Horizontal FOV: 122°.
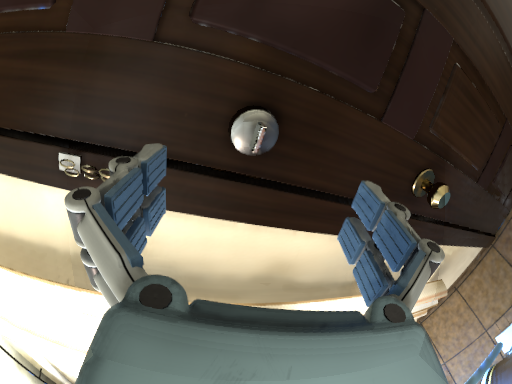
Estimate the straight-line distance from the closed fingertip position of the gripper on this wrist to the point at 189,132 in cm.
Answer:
17.4

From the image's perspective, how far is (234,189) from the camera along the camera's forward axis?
1.044ft

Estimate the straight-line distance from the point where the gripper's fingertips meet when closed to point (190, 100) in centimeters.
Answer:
17.5

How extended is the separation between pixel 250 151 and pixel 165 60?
5.86 inches

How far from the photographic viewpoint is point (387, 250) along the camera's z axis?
10.5 cm

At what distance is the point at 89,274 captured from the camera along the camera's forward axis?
8.4cm

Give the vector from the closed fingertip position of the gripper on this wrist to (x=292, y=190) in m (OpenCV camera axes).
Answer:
(0.050, -0.005, 0.199)

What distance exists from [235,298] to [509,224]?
4.081ft

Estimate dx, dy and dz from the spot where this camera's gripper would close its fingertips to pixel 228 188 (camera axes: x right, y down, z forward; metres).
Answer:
(-0.039, -0.008, 0.167)

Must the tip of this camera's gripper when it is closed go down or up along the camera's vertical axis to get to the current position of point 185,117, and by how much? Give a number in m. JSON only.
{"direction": "up", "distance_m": 0.092}

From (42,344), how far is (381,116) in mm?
934

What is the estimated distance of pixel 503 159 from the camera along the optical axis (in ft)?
1.525

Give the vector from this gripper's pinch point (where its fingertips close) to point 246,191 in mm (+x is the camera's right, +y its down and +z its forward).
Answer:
(-16, -4, 175)

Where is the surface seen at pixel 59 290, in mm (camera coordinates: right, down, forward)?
(-313, 157, 271)

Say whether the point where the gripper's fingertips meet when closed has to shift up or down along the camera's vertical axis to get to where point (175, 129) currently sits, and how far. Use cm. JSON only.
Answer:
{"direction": "up", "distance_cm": 7.9}

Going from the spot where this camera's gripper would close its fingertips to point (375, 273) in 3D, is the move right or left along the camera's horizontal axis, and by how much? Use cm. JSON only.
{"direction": "right", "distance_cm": 6.0}

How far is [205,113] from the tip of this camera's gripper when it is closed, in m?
0.169

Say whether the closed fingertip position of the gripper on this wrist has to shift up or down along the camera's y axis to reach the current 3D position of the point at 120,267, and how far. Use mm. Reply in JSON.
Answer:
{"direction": "down", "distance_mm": 18}

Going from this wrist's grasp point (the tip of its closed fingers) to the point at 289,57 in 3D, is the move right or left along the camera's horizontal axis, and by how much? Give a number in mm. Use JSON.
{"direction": "right", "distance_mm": 37}

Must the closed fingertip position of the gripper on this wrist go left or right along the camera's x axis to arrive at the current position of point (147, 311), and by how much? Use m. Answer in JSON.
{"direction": "left", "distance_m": 0.026}
